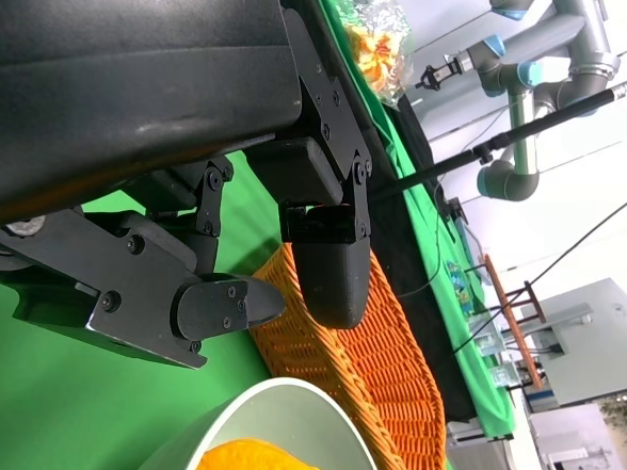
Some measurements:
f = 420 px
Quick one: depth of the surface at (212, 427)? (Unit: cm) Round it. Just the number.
15

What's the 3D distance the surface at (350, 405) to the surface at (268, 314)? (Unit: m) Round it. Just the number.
0.22

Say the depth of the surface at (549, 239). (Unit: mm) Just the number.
2004

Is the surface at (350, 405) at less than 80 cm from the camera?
yes

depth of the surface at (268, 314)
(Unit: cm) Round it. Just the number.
13

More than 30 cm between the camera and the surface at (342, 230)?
no

